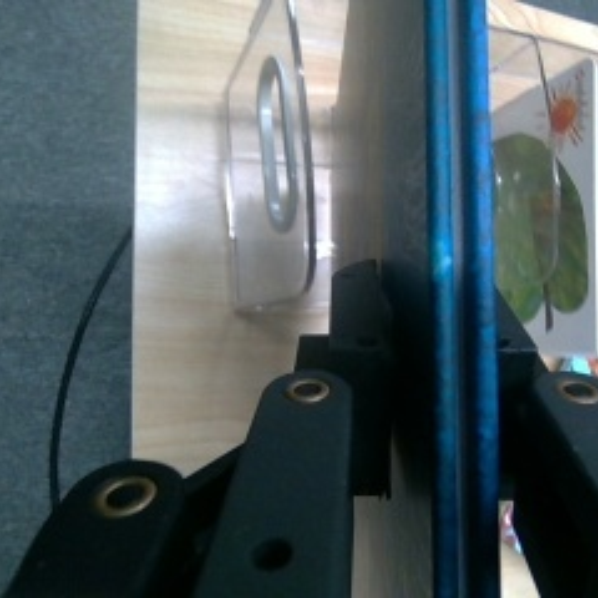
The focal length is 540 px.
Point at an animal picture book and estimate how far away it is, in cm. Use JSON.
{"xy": [561, 198], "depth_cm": 31.7}
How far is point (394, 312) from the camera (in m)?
0.096
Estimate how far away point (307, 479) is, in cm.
5.9
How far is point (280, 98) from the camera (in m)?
0.257
